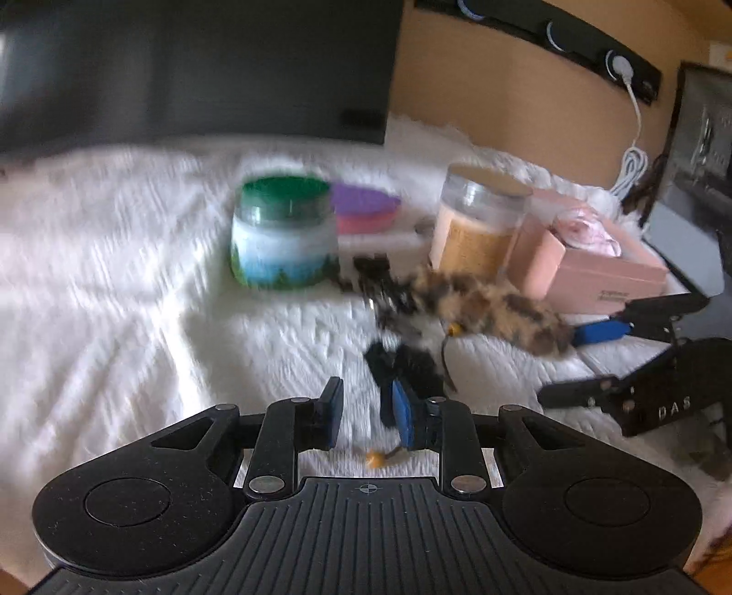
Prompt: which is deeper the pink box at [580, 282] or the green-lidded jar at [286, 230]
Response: pink box

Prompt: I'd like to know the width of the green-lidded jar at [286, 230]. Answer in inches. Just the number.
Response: 2.9

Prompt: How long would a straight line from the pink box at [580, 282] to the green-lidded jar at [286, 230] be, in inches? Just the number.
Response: 10.1

